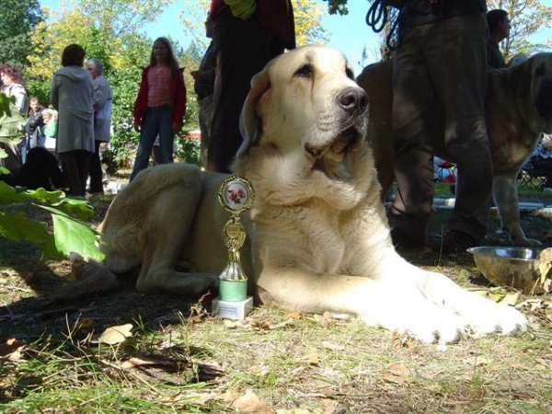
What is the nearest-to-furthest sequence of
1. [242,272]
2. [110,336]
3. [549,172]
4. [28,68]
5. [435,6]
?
[110,336] < [242,272] < [435,6] < [549,172] < [28,68]

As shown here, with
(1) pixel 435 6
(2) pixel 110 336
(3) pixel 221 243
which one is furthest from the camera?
(1) pixel 435 6

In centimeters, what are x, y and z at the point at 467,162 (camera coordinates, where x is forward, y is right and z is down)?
(436, 149, -35)

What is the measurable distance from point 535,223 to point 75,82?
703cm

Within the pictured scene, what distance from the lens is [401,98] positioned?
4812mm

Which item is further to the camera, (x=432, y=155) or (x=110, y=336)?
(x=432, y=155)

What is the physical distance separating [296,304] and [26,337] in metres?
1.18

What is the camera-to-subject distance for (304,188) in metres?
2.94

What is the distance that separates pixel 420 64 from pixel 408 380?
343 centimetres

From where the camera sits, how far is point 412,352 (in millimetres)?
2158

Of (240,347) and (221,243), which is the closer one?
(240,347)

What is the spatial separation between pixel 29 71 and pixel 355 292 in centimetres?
4332

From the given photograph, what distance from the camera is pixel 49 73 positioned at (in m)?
39.3

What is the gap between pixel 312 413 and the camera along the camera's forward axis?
5.25ft

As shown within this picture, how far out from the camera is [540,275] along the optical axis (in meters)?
3.06

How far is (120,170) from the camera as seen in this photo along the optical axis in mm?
17078

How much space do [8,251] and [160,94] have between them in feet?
15.2

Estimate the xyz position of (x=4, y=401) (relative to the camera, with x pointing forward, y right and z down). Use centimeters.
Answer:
(151, -73, 52)

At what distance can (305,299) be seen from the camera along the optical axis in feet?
8.64

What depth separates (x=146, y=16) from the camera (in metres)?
41.8

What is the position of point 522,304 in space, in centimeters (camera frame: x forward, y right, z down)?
(285, 125, 50)

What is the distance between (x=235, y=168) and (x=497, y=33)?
531 cm

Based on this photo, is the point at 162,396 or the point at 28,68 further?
the point at 28,68
